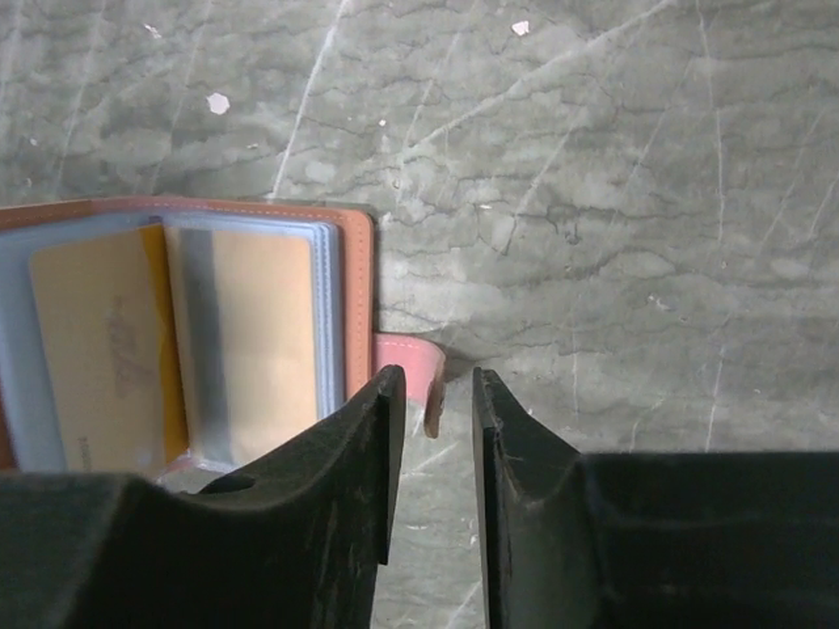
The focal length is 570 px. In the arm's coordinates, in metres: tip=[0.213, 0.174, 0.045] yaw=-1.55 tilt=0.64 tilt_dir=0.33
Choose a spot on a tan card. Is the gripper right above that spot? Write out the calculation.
Tan card: pixel (100, 278)
Spot straight below the gripper: (469, 338)
Gap right in the picture ≈ -0.102 m
Gap up in the picture ≈ 0.023 m
Picture right, in the arm's axes = (cos(yaw), sin(yaw)) = (cos(-1.55), sin(-1.55)) = (0.021, -1.000)
Picture up, in the arm's axes = (-sin(yaw), cos(yaw)) = (1.000, 0.021)
Move = gap right × picture right + gap up × picture up = -0.102 × (0.021, -1.000) + 0.023 × (1.000, 0.021) = (0.021, 0.102) m
Target = tip + move = (0.213, 0.174) + (0.021, 0.102) = (0.234, 0.276) m
Distance to move = √(0.021² + 0.102²) = 0.104 m
Lined up (within 0.02 m)? 0.104 ≥ 0.02, so no
